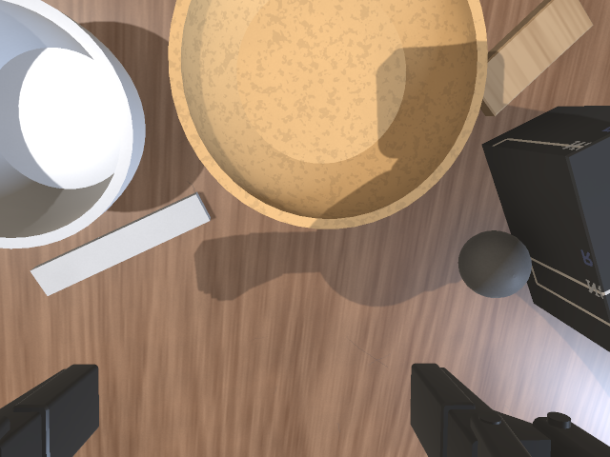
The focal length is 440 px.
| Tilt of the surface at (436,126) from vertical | 40 deg |
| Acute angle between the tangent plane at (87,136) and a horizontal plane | 0 deg |
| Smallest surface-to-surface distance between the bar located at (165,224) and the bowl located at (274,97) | 2.4 centimeters |
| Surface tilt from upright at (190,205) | 90 deg |
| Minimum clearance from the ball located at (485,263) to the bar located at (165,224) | 13.0 centimeters |
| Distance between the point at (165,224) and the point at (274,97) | 7.8 centimeters |
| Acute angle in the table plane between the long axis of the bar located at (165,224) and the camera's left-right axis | 24 deg |
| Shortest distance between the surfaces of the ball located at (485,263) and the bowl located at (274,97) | 4.8 centimeters |
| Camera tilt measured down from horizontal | 73 deg |
